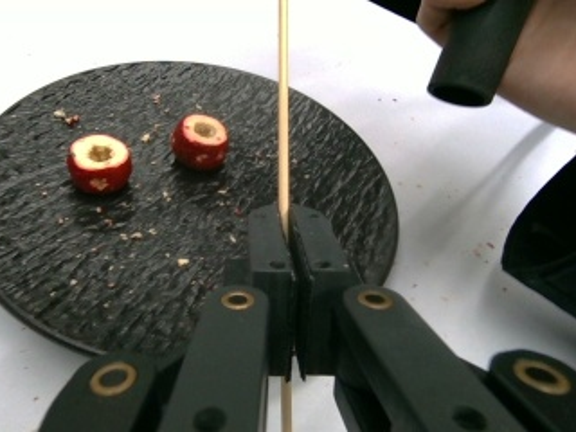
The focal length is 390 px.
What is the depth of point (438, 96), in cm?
15.3
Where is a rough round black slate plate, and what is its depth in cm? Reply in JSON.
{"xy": [74, 254], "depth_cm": 16.2}
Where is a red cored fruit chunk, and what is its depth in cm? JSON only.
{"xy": [98, 161], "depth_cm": 19.0}
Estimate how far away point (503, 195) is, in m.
0.261
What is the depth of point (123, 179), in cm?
18.9
